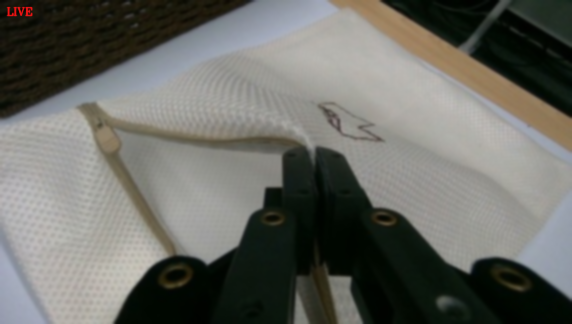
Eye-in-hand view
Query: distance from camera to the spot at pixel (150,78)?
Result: The depth is 27.6 centimeters.
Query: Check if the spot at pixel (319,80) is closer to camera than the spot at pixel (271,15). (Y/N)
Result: Y
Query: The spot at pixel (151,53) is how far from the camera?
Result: 29.2 centimeters from the camera.
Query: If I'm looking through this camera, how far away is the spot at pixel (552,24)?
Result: The depth is 164.8 centimeters.
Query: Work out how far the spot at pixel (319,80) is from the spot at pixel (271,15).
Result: It's about 11.3 centimeters.
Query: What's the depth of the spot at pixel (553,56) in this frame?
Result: 176.3 centimeters or so.
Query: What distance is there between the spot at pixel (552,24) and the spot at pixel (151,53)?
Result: Close to 222.8 centimeters.
